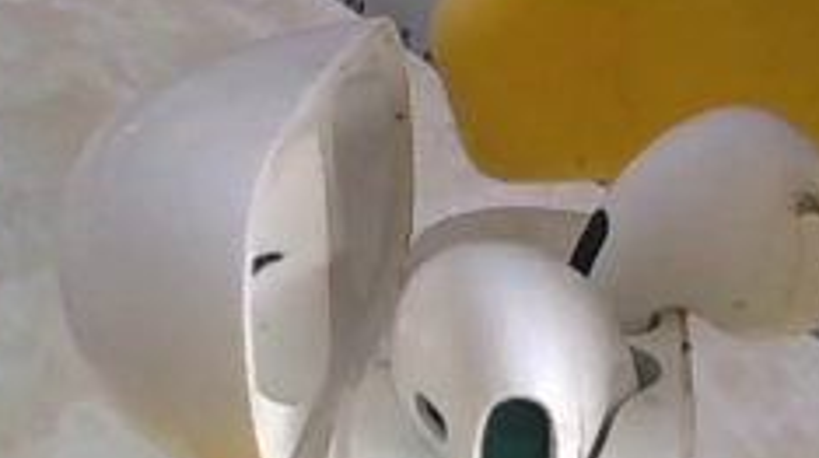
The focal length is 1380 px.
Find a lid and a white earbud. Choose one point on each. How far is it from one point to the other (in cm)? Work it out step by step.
Lid: pixel (239, 208), depth ≈ 7.1 cm
White earbud: pixel (722, 225), depth ≈ 8.8 cm
Gap in the image plane ≈ 2.8 cm
Depth gap = 8.8 − 7.1 = 1.7 cm
Straight-line distance = √(gap in the image plane² + depth gap²) = √(2.8² + 1.7²) = 3.3 cm
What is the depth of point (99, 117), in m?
0.569
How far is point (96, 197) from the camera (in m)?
0.078
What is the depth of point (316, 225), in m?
0.081
